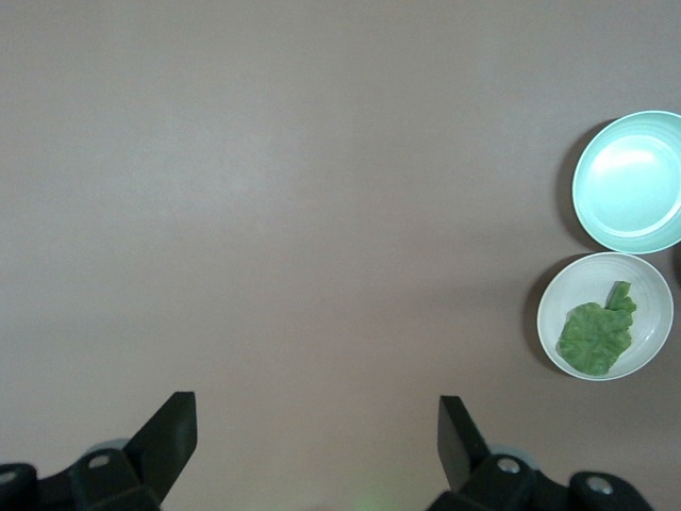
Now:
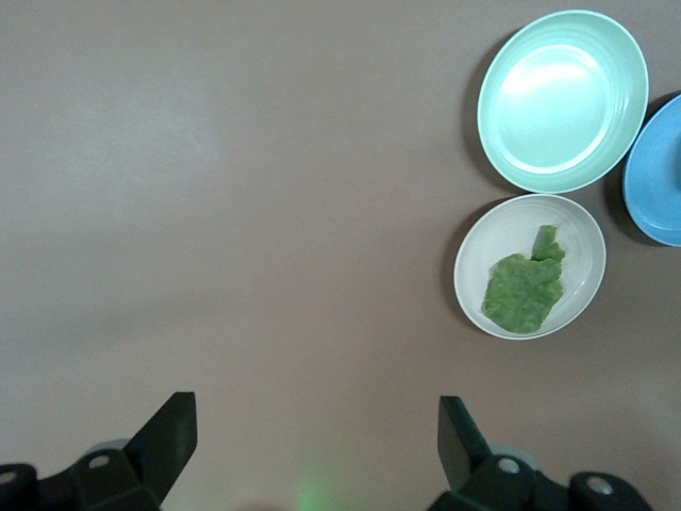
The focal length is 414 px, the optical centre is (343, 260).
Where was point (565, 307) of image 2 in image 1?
[632, 356]
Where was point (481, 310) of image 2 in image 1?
[556, 349]
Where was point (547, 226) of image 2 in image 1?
[621, 281]
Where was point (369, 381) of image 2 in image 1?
hidden
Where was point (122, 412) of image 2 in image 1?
[224, 402]
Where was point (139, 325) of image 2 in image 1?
[258, 324]
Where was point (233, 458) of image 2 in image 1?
[312, 460]
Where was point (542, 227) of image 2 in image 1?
[616, 282]
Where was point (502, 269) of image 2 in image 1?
[579, 315]
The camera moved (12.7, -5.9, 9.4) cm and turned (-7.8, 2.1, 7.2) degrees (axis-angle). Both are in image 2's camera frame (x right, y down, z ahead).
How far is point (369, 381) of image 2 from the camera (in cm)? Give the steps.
Match in image 1: hidden, so can't triangulate
Estimated depth: about 59.7 cm
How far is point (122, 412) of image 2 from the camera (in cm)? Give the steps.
Match in image 1: (224, 402)
Lens distortion: small
Corrected for the turn = (224, 402) rotated by (7.8, -2.1, -7.2) degrees = (227, 357)
Parallax in x = 227 - 122 = 105 px
Pixels from centre = 227 - 343 = -116 px
Depth = (focal length * move right - pixels from centre * move ahead) / parallax = (414 * 12.7 - (-116) * 9.4) / 105 = (5257.8 - (-1090.4)) / 105 = 6348.2 / 105 = 60.5 cm
